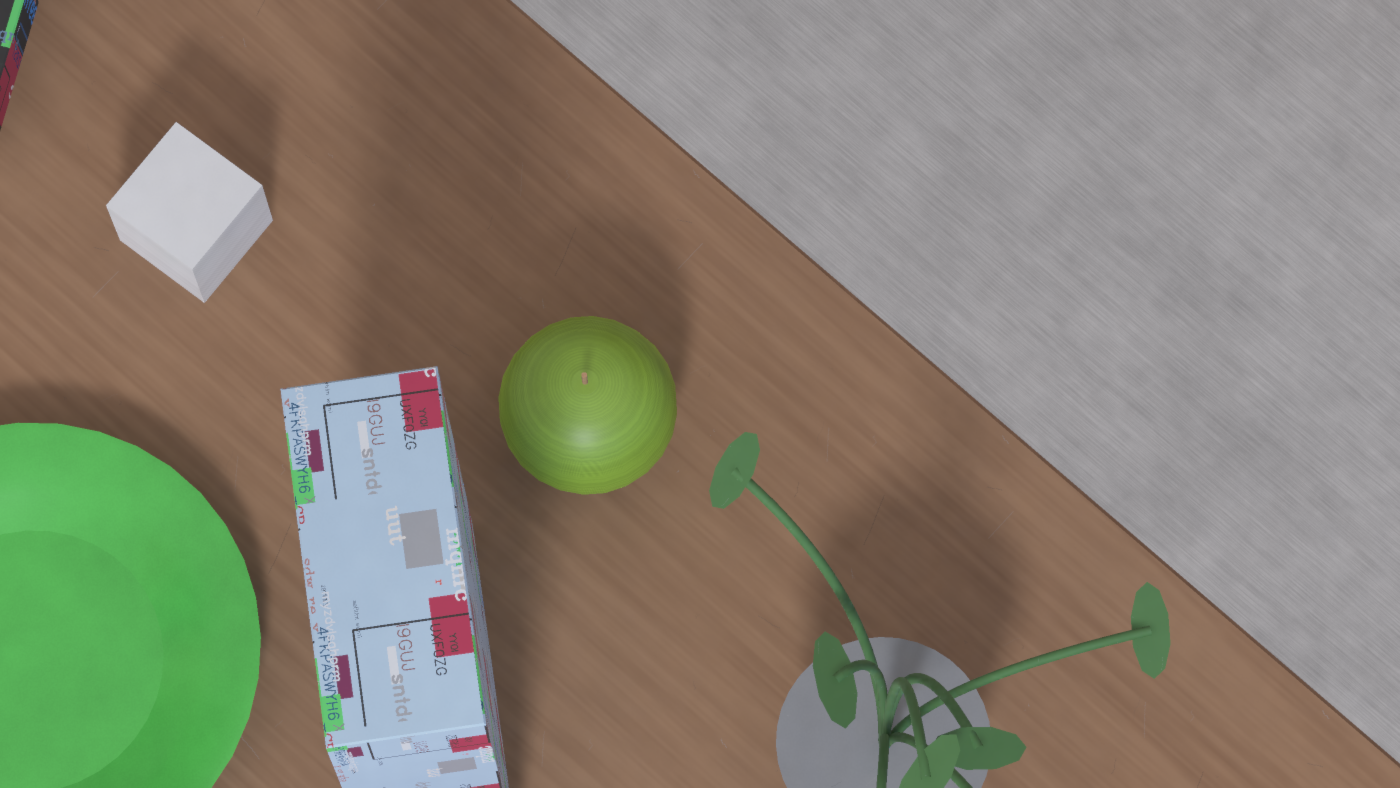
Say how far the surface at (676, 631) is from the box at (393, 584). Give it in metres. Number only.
0.27
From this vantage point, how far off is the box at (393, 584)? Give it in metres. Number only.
1.89
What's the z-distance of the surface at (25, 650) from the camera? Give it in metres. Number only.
2.13
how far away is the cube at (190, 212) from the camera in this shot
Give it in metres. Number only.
2.14
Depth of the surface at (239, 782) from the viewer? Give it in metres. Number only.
2.12
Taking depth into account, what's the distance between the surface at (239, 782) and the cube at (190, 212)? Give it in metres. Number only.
0.25
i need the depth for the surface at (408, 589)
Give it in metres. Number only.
1.89
